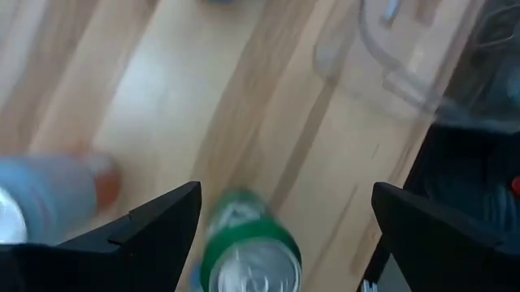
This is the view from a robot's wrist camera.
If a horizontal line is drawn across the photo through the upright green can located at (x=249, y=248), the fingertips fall above it.
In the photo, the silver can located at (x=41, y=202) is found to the left of the gripper.
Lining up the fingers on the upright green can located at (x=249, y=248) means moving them 2 cm to the left and 5 cm down.
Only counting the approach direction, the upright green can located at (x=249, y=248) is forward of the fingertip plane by 3 cm.
